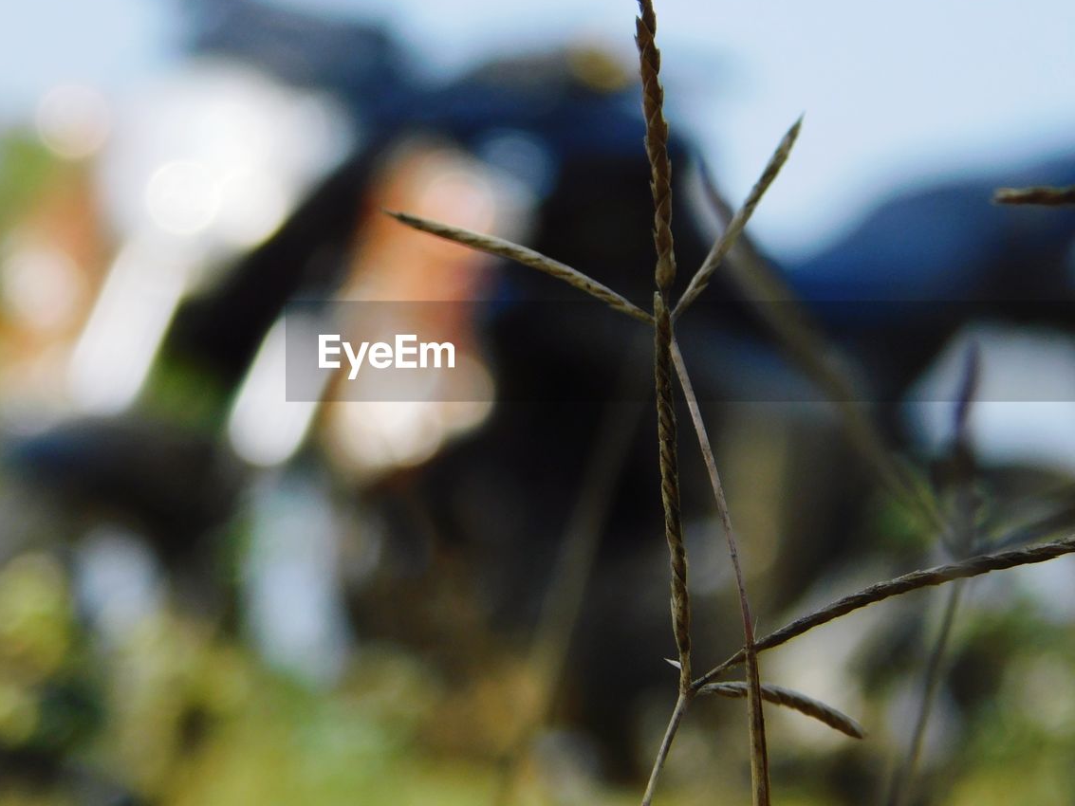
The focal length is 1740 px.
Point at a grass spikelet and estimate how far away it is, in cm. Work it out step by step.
Location: (791, 703)
Endpoints: (701, 686), (862, 727)
Span in pixels = √((862 − 701)² + (727 − 686)²) = 166 px
True span ≈ 2.5 cm
Depth = focal length × true span / span in pixels = 1740 × 2.5 / 166 = 26.2 cm
